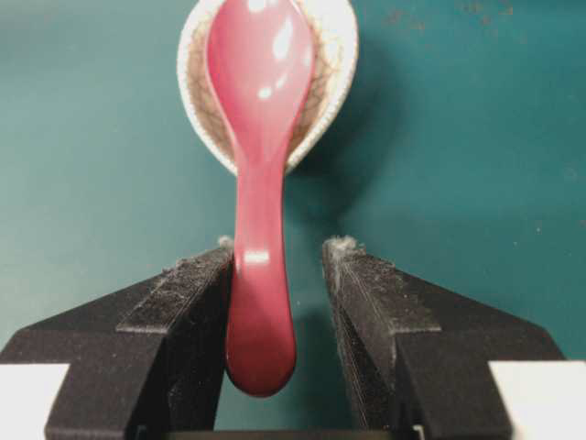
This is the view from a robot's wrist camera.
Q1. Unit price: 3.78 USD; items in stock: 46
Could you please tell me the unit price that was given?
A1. The unit price given is 3.78 USD.

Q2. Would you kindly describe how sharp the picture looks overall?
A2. Slightly soft, but clear enough

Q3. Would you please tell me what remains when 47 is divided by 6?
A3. The remainder is 5, because 6 times 7 is 42.

Q4. Tell me the distance from the viewpoint to the spot at column 127, row 14. I need it in cm. Round it. Answer in a sentence.
A4. The distance between the lens and the spot at column 127, row 14 is 27 cm.

Q5. If you measured from the camera, would the spot at column 48, row 203 or the spot at column 289, row 396 be closer? Answer in a sentence.
A5. For the spot at column 48, row 203 versus the spot at column 289, row 396, closer to the camera is the spot at column 289, row 396.

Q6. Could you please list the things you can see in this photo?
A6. I can see a pink spoon, a small pale bowl or cup with a patterned inside, a teal surface and two dark gripper fingers.

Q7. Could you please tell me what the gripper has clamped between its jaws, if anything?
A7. Nothing clamped; the jaws are open

Q8. Depth to the spot at column 313, row 244, please. I need it in cm. Round it. Answer in a sentence.
A8. The z-distance from the camera to the spot at column 313, row 244 is 20 cm.

Q9. How far is the spoon @ column 262, row 182 from me, looking through this camera? I need it in cm. Round it. Answer in a sentence.
A9. The spoon @ column 262, row 182 appears at a camera distance of 17 cm.

